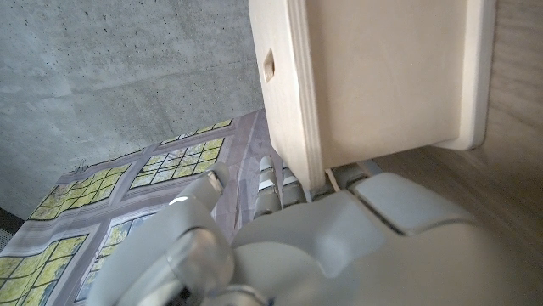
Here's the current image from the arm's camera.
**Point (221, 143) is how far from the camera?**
27.9 in

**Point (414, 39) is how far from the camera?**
3.7 in

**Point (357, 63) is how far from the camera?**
3.4 in

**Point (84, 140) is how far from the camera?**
34.8 in

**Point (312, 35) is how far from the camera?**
3.2 in

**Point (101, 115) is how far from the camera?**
32.8 in

